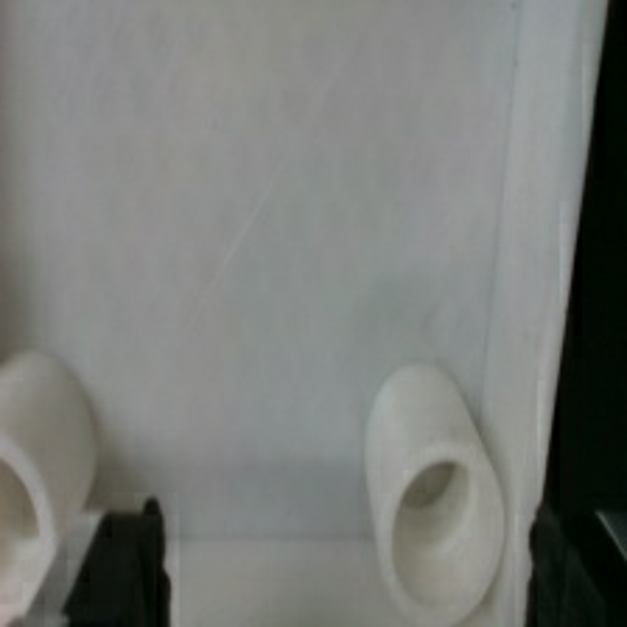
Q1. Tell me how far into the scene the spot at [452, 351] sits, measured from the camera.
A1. ~14.0 centimetres

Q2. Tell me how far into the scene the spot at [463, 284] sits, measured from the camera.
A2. ~13.6 centimetres

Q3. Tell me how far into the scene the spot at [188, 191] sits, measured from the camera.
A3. ~12.7 centimetres

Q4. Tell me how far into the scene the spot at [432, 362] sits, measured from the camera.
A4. ~14.0 centimetres

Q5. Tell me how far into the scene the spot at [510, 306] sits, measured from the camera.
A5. ~13.6 centimetres

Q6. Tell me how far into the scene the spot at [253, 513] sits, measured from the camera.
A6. ~14.7 centimetres

